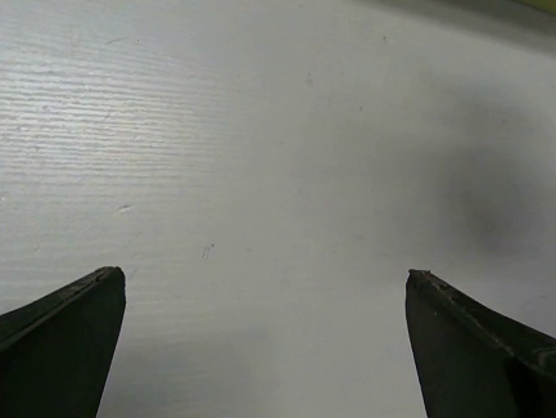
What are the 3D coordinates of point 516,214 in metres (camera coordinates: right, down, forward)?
(0.191, 0.004, 0.401)

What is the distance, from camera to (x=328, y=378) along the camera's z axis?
307mm

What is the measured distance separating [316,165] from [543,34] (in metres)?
0.264

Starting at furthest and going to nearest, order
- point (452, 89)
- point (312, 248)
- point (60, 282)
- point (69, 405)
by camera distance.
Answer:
point (452, 89) > point (312, 248) > point (60, 282) > point (69, 405)

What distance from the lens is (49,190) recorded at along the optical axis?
0.772 feet

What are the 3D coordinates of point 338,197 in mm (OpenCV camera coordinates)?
(38, -7, 316)

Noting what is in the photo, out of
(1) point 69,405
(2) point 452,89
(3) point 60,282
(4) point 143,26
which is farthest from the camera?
(2) point 452,89

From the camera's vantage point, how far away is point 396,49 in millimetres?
344

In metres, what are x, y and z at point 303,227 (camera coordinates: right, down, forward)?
(0.016, 0.011, 0.303)

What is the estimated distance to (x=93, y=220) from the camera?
24.4 cm

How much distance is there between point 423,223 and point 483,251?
0.219ft

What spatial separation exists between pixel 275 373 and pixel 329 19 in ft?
0.714

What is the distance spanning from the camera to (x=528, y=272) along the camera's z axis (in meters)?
0.406

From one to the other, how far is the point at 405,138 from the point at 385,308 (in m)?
0.115

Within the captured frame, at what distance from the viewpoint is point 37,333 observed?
0.321ft

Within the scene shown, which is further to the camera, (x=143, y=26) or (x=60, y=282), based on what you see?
(x=143, y=26)

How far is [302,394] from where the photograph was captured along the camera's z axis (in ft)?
0.976

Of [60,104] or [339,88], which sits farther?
[339,88]

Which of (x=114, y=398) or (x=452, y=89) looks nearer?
(x=114, y=398)

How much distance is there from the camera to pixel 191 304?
26.7cm

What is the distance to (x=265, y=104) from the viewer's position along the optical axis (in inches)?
11.53

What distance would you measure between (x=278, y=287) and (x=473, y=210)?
0.174 metres

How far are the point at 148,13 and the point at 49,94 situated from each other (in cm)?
6.7
